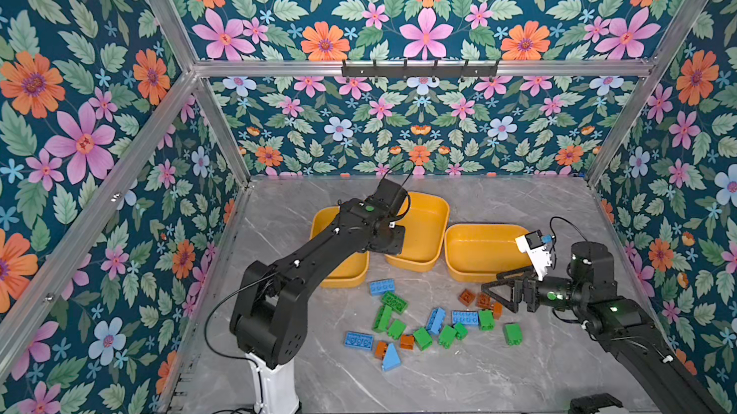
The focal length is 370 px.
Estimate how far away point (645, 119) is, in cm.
100.9
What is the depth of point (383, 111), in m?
1.07
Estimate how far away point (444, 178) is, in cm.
125.2
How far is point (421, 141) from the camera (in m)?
1.15
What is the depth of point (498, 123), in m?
1.10
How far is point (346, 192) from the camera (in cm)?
118.7
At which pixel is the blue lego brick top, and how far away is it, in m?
(379, 287), 0.956 m
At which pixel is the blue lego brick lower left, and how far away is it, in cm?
(366, 343), 86.3 cm
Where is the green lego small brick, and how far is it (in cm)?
(447, 333), 86.9 cm
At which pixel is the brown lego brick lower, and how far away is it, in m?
(407, 341), 0.875 m
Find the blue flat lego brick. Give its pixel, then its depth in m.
(465, 318), 0.898 m
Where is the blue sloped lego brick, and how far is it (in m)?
(391, 361), 0.830 m
